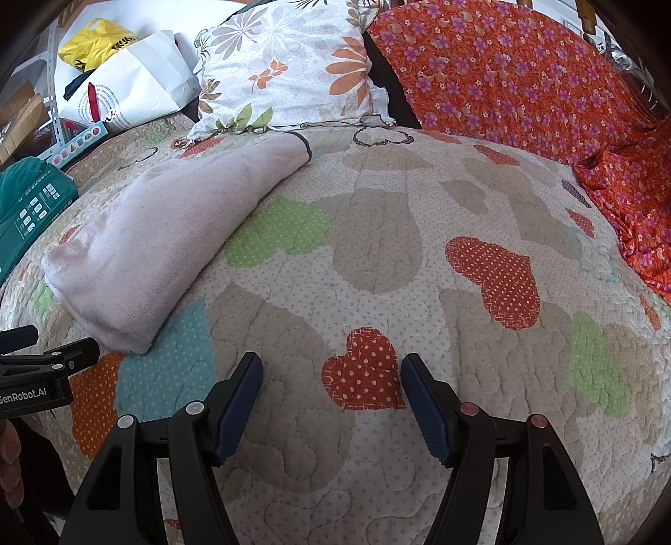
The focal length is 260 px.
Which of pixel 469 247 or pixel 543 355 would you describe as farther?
pixel 469 247

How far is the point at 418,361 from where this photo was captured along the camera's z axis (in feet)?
0.347

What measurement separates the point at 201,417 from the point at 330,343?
0.078m

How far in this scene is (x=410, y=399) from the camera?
0.325 ft

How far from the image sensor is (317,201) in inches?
9.00

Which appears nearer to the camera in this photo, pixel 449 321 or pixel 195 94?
pixel 449 321

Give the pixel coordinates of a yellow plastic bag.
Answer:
(97, 43)

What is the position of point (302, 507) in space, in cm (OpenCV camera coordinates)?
(-1.2, 9.1, 7.8)

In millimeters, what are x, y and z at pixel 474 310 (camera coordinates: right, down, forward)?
(92, 14, 147)

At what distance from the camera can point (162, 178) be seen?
0.678ft

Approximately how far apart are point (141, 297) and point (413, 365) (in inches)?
5.90

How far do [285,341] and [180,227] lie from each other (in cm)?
10.5

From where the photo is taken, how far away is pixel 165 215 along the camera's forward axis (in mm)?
154

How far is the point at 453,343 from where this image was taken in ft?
0.431

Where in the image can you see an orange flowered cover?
(524,71)

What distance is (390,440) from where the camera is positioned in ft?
0.320

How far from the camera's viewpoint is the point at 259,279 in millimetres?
161

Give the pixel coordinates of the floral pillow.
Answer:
(289,63)

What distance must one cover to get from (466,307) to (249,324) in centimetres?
13.3

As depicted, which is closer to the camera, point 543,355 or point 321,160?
point 543,355
